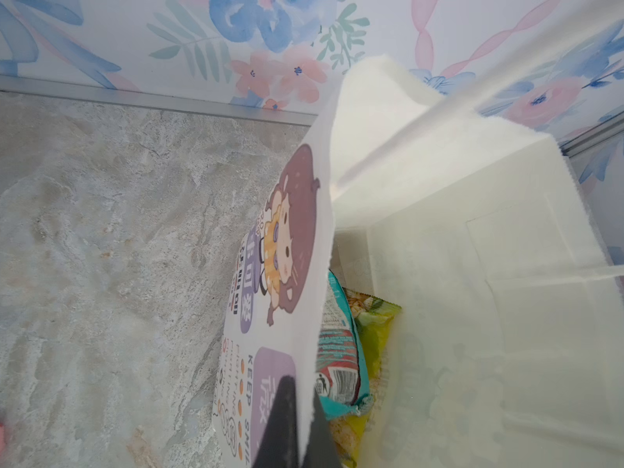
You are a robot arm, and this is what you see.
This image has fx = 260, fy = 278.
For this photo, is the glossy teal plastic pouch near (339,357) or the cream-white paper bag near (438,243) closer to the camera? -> Should be the glossy teal plastic pouch.
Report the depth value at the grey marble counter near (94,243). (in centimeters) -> Close to 29.3 centimeters.
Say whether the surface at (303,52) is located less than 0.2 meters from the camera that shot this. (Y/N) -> N
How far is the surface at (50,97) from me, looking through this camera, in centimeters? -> The surface at (50,97) sits about 32.7 centimeters away.
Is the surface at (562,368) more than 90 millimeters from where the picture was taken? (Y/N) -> Y
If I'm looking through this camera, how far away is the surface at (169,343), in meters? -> Maybe 0.287 meters.
